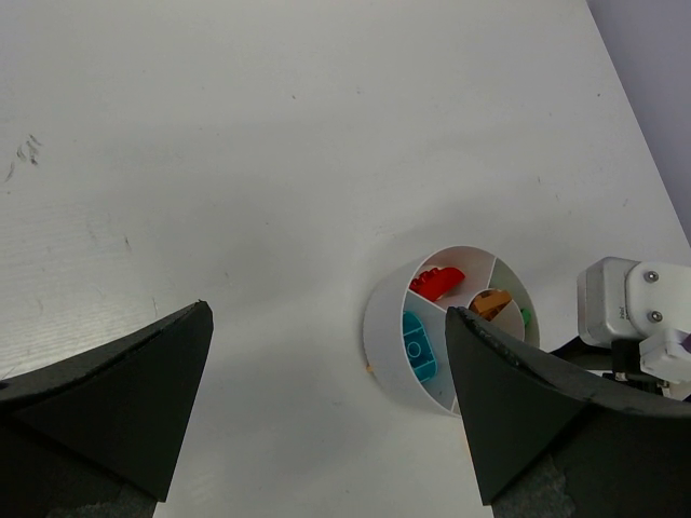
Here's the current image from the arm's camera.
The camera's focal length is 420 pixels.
How long would a straight line from the white dish near <380, 340> to pixel <246, 146> be?
0.227m

From the viewpoint of this shot, is the white dish near <380, 340> under 0.57m away?
yes

At what distance from the camera does pixel <384, 386> appear?
0.402m

Which is closer: pixel <308, 35>, pixel <167, 59>?
pixel <167, 59>

